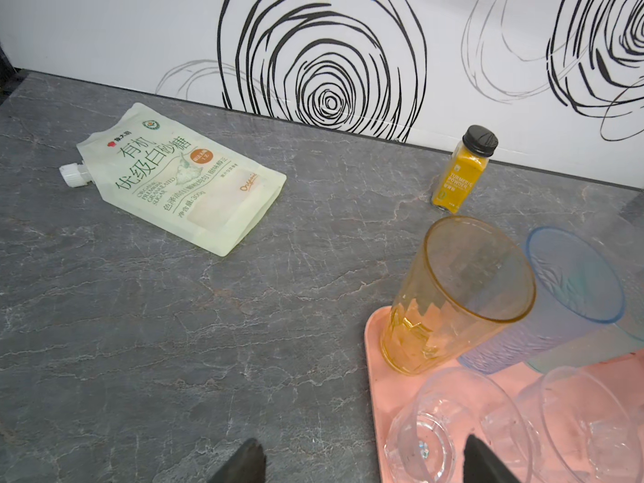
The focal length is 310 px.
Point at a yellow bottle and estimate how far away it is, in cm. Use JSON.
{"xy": [478, 144], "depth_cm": 37.1}
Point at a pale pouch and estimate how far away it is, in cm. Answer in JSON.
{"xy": [175, 178], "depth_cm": 33.9}
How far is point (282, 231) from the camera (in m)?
0.359
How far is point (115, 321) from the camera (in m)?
0.263
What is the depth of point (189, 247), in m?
0.317
